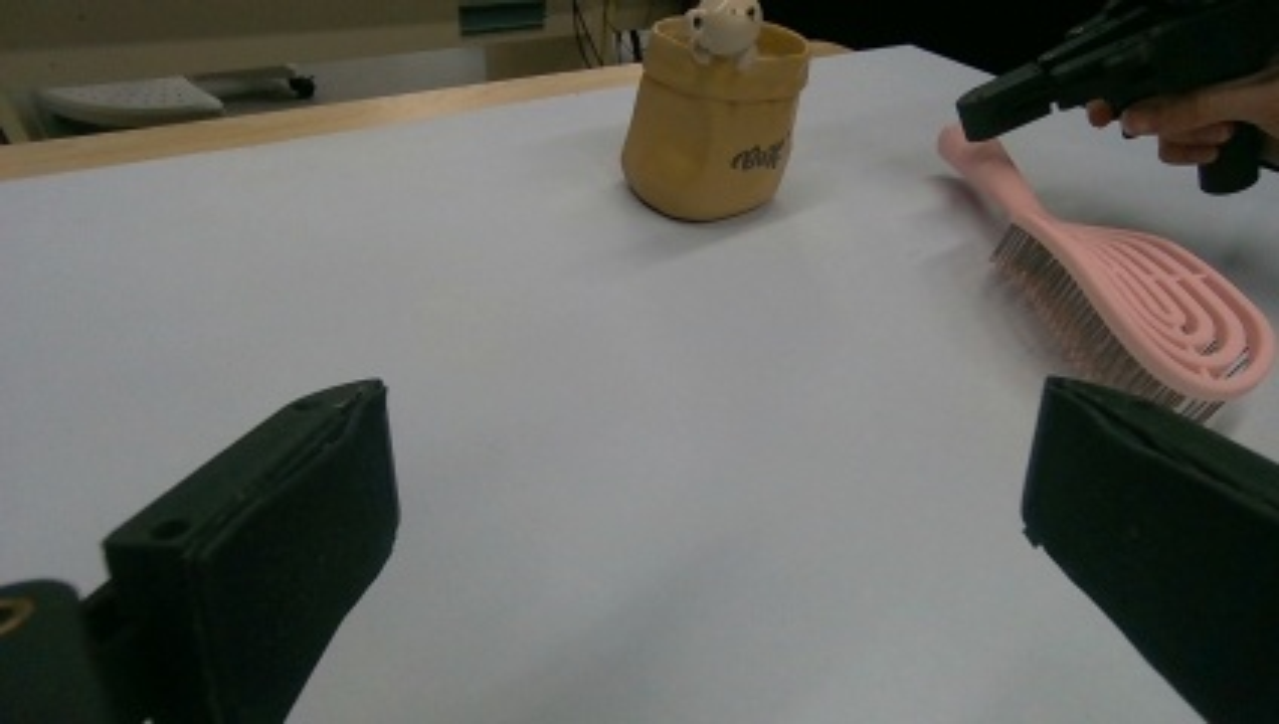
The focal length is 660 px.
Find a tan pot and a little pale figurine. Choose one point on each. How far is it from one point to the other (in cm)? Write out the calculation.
Tan pot: pixel (713, 116), depth ≈ 28.7 cm
Little pale figurine: pixel (725, 37), depth ≈ 26.0 cm
Difference in the image plane ≈ 2.2 cm
Depth difference = 28.7 - 26.0 = 2.7 cm
Straight-line distance = sqrt(difference in the image plane^2 + depth difference^2) = sqrt(2.2^2 + 2.7^2) = 3.5 cm
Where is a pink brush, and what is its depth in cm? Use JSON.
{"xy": [1165, 336], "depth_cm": 23.4}
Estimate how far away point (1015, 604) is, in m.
0.177
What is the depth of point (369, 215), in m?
0.297
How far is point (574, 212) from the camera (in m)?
0.319
